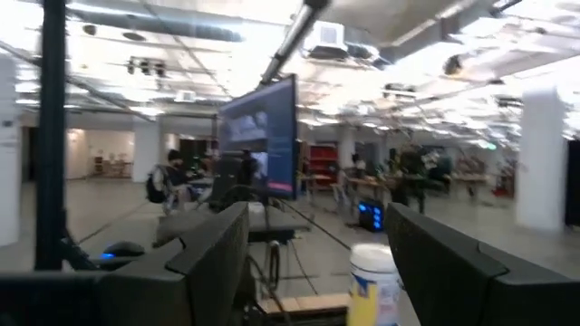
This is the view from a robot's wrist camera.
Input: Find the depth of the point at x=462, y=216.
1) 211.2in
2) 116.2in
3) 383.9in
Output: 1
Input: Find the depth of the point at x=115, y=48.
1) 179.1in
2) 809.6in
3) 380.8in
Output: 1
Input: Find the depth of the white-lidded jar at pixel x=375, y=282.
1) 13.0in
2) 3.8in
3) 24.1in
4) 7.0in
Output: 3
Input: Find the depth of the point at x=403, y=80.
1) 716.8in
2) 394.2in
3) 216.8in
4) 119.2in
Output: 3
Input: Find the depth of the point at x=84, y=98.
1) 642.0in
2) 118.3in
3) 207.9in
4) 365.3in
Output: 3
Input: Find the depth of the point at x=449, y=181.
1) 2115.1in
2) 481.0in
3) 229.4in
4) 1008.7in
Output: 3
